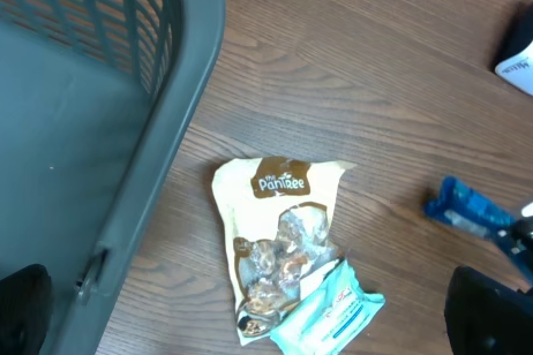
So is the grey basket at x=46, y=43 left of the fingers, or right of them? left
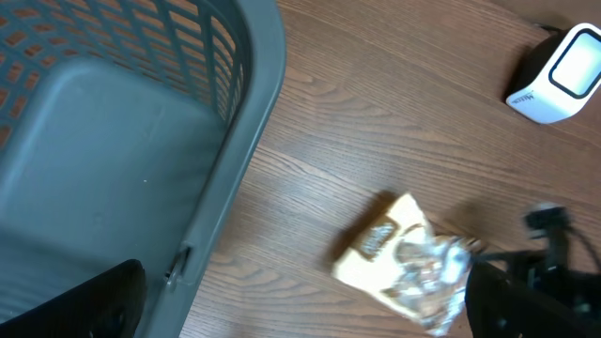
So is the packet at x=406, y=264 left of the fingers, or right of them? right
